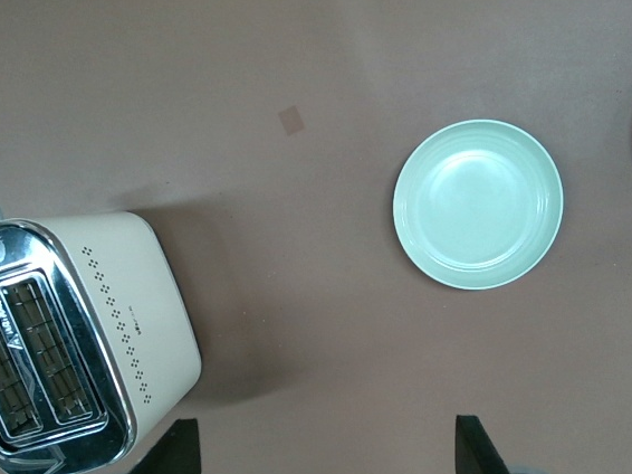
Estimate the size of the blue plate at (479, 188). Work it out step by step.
True span ≈ 20.1 cm
Opposite edges: (393, 204), (562, 204)
Span in pixels = 562 − 393 = 169 px
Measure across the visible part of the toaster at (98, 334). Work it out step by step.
True span ≈ 25.5 cm
Opposite edges: (98, 215), (98, 466)
Span in pixels = 466 − 215 = 251 px
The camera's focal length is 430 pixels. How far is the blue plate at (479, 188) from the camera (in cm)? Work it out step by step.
Depth = focal length × true span / span in pixels = 430 × 20.1 / 169 = 51.1 cm
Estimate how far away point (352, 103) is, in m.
0.520
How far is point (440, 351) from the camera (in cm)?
56.7
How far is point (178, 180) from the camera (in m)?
0.546
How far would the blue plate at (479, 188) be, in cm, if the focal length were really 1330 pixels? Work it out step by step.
Depth = focal length × true span / span in pixels = 1330 × 20.1 / 169 = 158.2 cm
